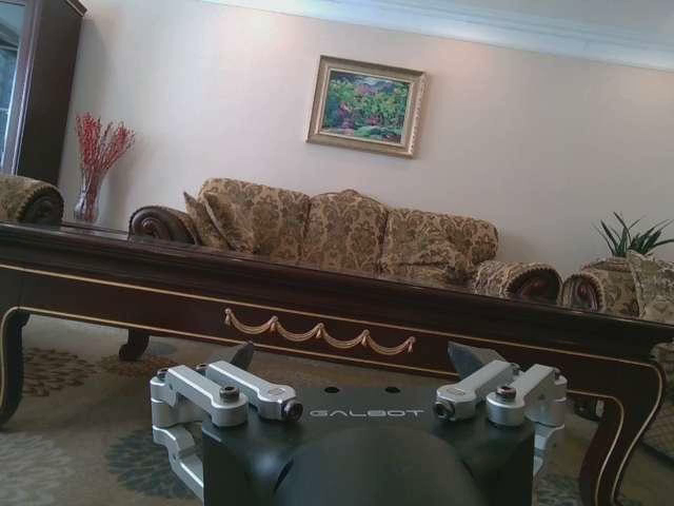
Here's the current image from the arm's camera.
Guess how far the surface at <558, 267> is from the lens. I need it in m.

About 3.01 m.

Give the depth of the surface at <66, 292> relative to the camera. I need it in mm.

About 965 mm.

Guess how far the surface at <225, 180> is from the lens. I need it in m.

About 2.78 m.

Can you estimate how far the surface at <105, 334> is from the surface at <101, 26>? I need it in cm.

About 244 cm.

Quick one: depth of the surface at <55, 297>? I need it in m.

About 0.97 m.

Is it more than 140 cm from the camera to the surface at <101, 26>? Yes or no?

Yes.

